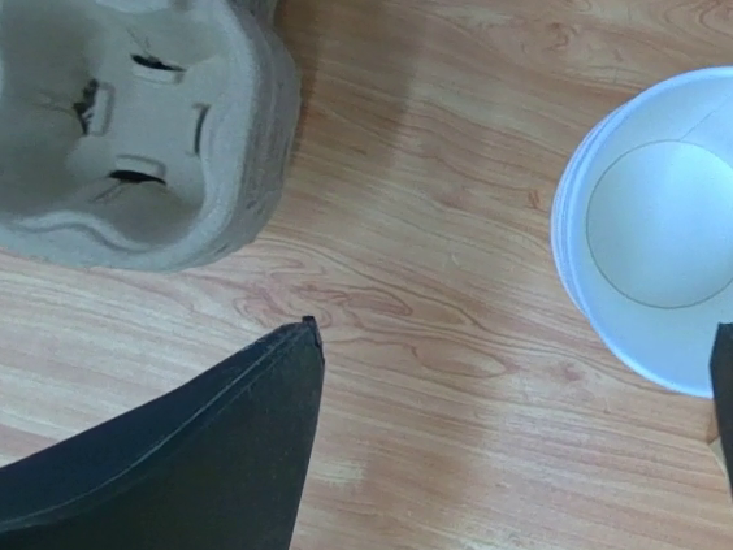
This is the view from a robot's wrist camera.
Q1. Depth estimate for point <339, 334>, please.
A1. 40.3cm

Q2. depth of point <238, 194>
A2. 30.0cm

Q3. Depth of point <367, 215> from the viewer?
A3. 39.5cm

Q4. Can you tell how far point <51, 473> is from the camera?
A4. 8.9cm

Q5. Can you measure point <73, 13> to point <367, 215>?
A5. 14.5cm

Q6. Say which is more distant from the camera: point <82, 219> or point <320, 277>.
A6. Point <320, 277>

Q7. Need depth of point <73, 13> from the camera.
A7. 32.2cm

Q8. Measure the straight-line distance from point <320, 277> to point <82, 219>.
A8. 12.0cm

